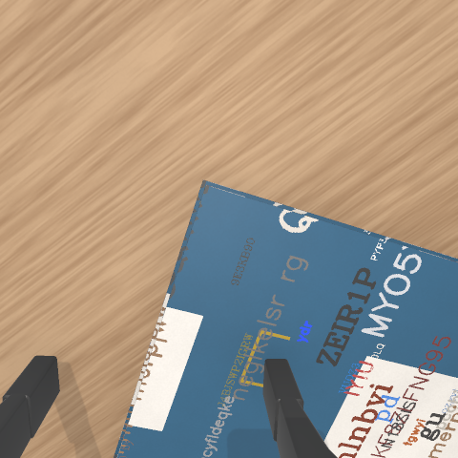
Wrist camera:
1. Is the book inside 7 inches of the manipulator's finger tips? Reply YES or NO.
YES
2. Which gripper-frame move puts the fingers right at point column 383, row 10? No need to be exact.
Right by 3 inches, then up by 5 inches, then forward by 0 inches
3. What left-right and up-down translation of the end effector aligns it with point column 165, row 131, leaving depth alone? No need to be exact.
Right by 0 inches, then up by 4 inches
